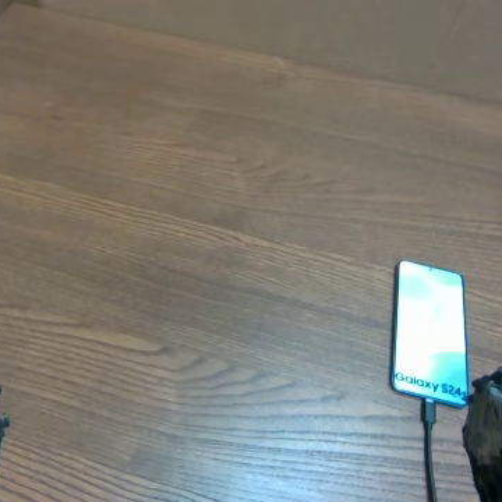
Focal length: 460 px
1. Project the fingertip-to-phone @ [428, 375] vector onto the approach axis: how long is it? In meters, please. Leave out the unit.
0.283
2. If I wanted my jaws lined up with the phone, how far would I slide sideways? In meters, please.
right 0.213
